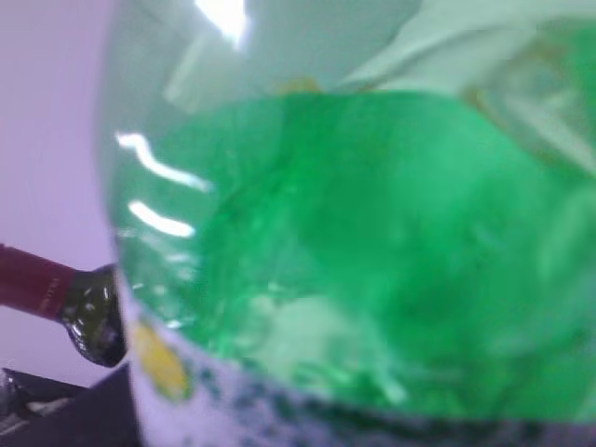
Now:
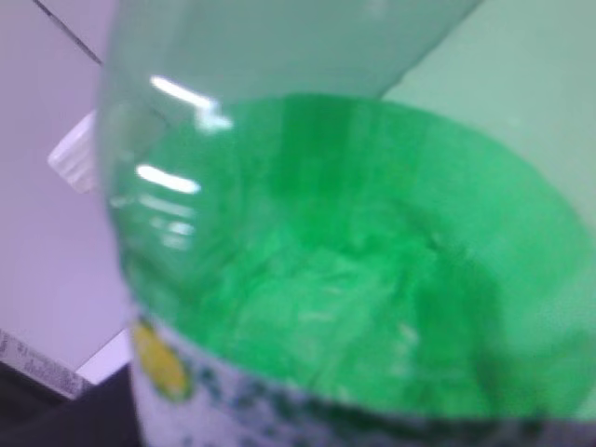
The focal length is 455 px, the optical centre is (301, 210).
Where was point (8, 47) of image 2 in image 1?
[90, 35]
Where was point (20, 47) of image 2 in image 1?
[99, 31]
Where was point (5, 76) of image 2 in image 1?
[94, 63]
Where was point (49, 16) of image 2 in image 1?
out of view
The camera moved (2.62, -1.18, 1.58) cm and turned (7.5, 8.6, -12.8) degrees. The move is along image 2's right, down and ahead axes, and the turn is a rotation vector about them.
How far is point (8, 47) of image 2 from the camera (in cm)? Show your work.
In image 1: (90, 35)
Lens distortion: small
With the camera's turn undone = (90, 35) rotated by (-7.5, -8.6, 12.8) degrees = (54, 39)
Disparity in x = 54 − 8 = 46 px
Pixels from centre = 54 − 301 = -247 px
Depth = (focal length × move right − pixels from centre × move ahead) / disparity = (455 × 2.62 − (-247) × 1.58) / 46 = (1192.1 − (-390.26)) / 46 = 1582.36 / 46 = 34.4 cm
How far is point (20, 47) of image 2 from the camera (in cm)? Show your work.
In image 1: (99, 31)
Lens distortion: small
With the camera's turn undone = (99, 31) rotated by (-7.5, -8.6, 12.8) degrees = (65, 38)
Disparity in x = 65 − 20 = 45 px
Pixels from centre = 65 − 301 = -236 px
Depth = (focal length × move right − pixels from centre × move ahead) / disparity = (455 × 2.62 − (-236) × 1.58) / 45 = (1192.1 − (-372.88)) / 45 = 1564.98 / 45 = 34.8 cm
